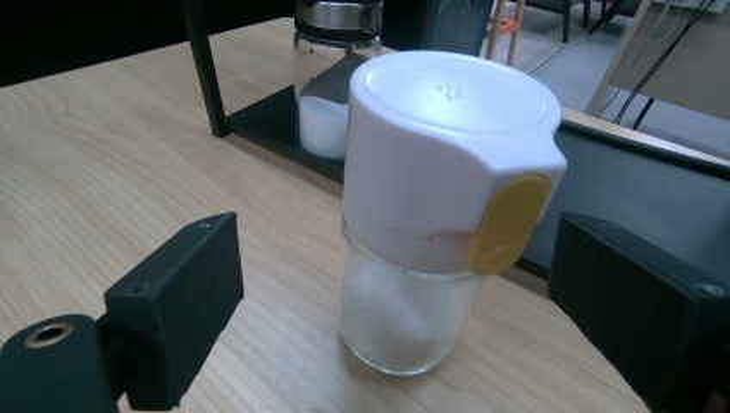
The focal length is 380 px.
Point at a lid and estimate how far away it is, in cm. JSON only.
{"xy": [455, 166], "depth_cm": 8.5}
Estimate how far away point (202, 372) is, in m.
0.17
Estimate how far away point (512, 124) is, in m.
0.09
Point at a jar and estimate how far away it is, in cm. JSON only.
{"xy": [338, 24], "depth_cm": 21.6}
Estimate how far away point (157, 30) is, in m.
0.69
